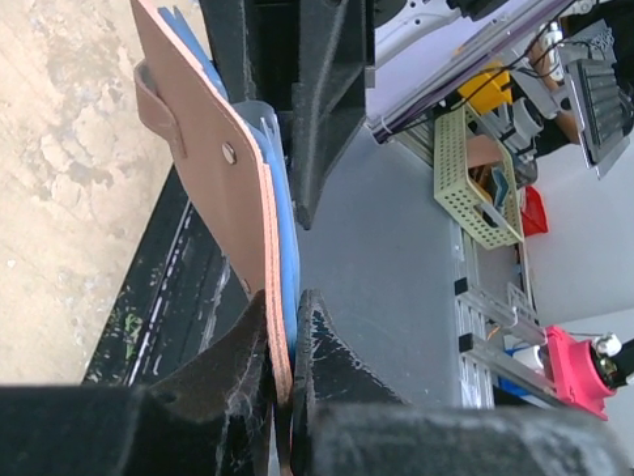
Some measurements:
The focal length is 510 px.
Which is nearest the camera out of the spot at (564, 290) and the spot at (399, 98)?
spot at (399, 98)
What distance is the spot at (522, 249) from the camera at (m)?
3.43
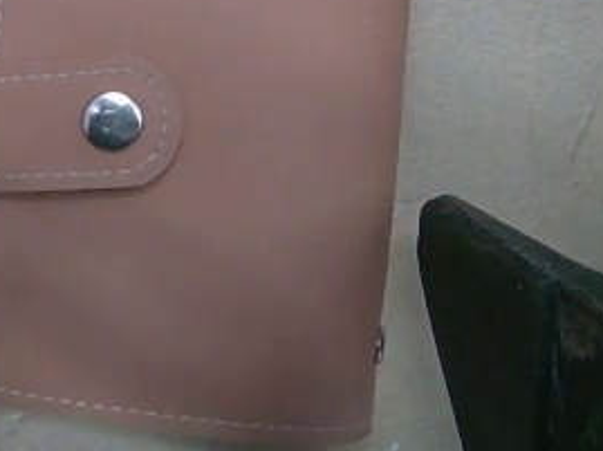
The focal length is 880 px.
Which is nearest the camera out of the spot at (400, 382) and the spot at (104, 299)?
spot at (104, 299)
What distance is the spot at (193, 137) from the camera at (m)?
0.15
